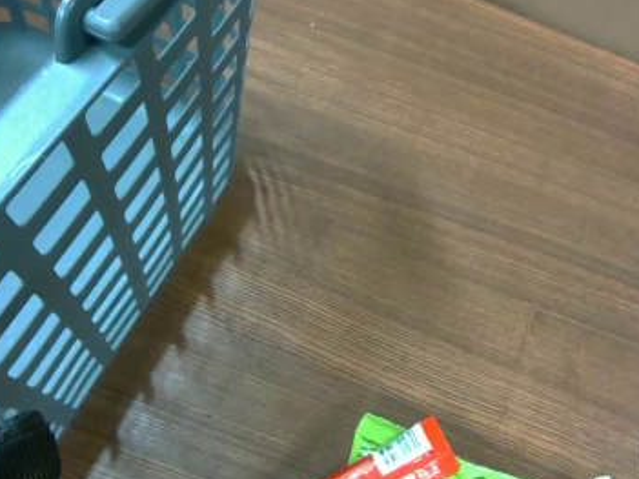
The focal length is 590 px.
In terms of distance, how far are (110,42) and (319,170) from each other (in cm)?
29.7

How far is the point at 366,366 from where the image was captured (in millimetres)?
399

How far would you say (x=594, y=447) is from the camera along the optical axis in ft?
1.271

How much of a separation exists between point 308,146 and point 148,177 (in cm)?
22.7

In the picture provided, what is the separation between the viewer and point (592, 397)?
402 mm

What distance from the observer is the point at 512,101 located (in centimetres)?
50.6

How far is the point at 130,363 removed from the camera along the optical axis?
1.275 ft

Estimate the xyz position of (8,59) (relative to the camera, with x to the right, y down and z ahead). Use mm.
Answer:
(-232, -135, 453)

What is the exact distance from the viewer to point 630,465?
15.11 inches

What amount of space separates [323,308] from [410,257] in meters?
0.076

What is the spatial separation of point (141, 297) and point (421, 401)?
192mm

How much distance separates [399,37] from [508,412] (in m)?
0.331

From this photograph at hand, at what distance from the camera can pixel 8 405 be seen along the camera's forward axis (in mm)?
242

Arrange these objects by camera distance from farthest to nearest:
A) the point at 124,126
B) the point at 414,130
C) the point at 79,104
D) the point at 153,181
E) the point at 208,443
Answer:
the point at 414,130
the point at 208,443
the point at 153,181
the point at 124,126
the point at 79,104

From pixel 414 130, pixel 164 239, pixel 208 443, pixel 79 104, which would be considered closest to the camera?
pixel 79 104

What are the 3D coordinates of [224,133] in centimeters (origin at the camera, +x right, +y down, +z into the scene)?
(-5.3, -5.9, 33.6)

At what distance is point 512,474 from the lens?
1.236 ft

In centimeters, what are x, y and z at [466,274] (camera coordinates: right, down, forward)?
(11.0, 2.6, 43.3)

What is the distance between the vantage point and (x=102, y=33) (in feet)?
0.537

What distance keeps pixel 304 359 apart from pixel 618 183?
0.984 feet

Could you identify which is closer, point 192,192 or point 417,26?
point 192,192
